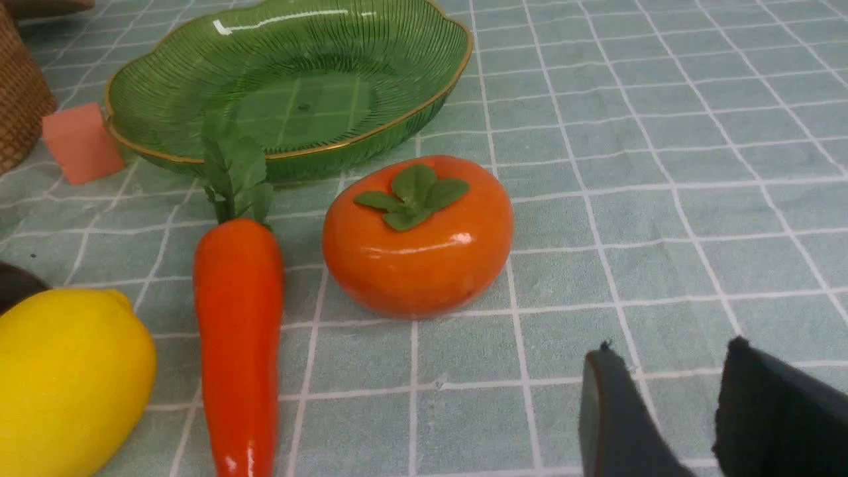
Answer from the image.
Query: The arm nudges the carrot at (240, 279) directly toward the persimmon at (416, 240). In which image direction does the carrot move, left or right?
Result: right
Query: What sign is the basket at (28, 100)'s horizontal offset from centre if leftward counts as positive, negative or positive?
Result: positive
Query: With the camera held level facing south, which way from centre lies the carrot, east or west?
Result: east
